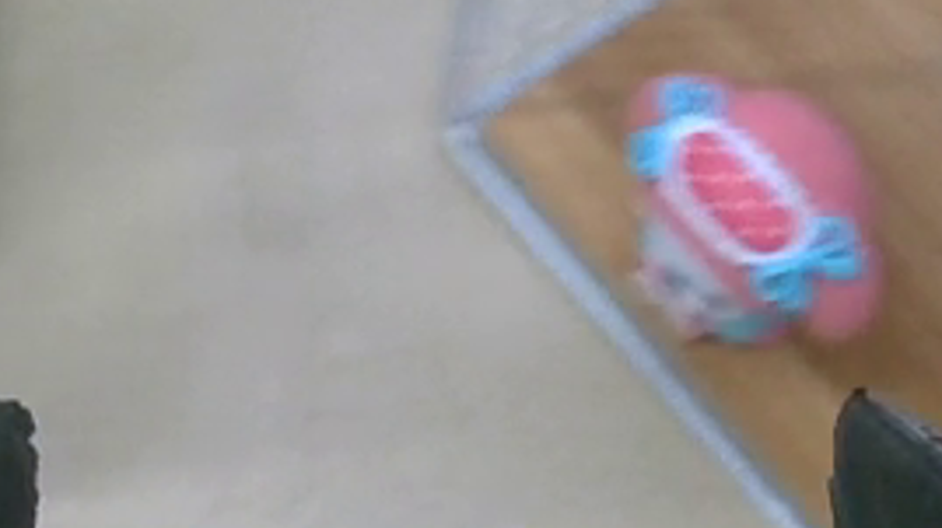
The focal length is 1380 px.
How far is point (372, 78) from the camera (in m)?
0.319
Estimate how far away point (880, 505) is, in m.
0.132
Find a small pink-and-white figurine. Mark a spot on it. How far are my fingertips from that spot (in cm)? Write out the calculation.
Where the fingertips would meet: pixel (428, 431), depth ≈ 14.9 cm
Small pink-and-white figurine: pixel (758, 253), depth ≈ 23.6 cm
Ahead = object depth - fingertip depth = 23.6 - 14.9 = 8.7 cm
Right of the fingertips ≈ 5.6 cm
Down from the fingertips ≈ -2.0 cm
Total distance = √(ahead² + right² + down²) = √(8.7² + 5.6² + (-2.0)²) = 10.5 cm
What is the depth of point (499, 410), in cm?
28.8
